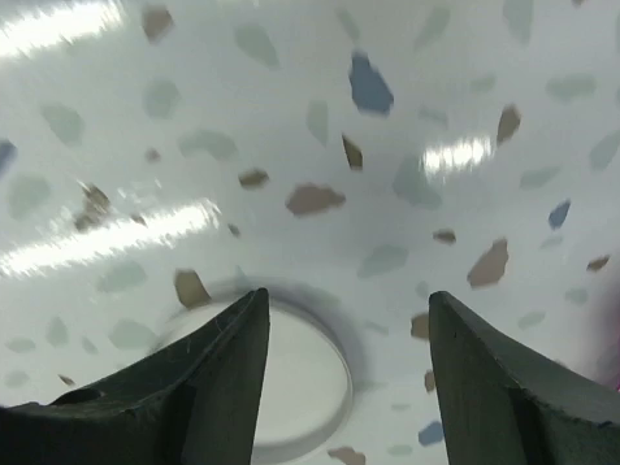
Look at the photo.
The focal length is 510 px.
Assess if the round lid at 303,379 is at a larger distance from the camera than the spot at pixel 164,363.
yes
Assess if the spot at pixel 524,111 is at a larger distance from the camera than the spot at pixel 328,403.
no
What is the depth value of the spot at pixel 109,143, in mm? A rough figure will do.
182 millimetres
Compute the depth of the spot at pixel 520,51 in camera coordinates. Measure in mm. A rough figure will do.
161 millimetres
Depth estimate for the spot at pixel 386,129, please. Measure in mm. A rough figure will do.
174 millimetres
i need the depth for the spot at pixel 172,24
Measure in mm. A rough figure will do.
165 millimetres
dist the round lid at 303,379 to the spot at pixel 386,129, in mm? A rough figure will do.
111 millimetres
